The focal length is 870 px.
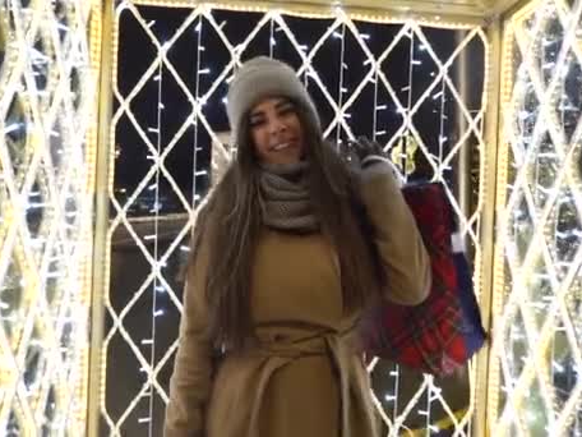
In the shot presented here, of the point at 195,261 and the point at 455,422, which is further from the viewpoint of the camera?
the point at 455,422

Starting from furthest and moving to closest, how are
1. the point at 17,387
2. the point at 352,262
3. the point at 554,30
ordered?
1. the point at 554,30
2. the point at 17,387
3. the point at 352,262

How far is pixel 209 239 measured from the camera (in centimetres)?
119

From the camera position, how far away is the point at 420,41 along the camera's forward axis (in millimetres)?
2010

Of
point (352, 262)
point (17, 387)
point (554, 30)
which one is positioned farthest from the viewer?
point (554, 30)

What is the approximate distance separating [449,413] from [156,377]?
68 centimetres

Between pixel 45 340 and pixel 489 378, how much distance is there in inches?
39.0

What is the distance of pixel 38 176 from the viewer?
161 cm

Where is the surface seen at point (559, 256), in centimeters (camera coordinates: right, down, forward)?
(52, 7, 168)

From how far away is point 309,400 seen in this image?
1172 millimetres

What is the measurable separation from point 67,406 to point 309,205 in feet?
2.95

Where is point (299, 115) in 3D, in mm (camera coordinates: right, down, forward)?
(11, -141, 1195)

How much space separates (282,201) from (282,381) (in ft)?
0.80

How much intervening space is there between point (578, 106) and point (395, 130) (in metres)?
0.49

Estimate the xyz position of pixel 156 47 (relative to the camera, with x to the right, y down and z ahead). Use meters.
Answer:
(-0.30, -0.38, 1.93)

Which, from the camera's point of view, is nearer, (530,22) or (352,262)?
(352,262)

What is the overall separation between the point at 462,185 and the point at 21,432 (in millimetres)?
1101

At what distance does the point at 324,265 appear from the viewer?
1.17 m

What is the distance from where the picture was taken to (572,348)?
160 centimetres

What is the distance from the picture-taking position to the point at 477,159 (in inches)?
79.7

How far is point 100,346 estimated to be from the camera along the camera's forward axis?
1.92 metres

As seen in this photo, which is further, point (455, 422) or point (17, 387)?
point (455, 422)

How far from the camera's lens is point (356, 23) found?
1.99 meters
